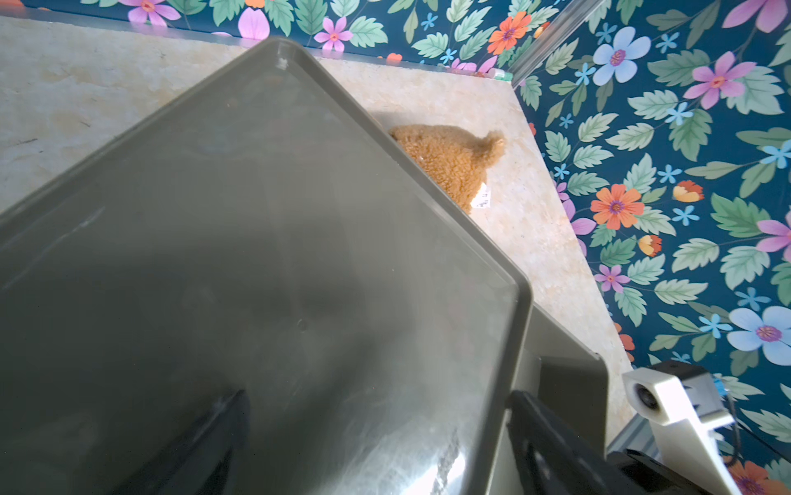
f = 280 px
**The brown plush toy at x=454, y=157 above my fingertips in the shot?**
Yep.

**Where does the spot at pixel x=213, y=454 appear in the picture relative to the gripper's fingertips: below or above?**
Below.

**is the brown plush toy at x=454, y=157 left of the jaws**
Nope.

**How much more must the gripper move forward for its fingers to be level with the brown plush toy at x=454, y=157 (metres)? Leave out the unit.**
0.244

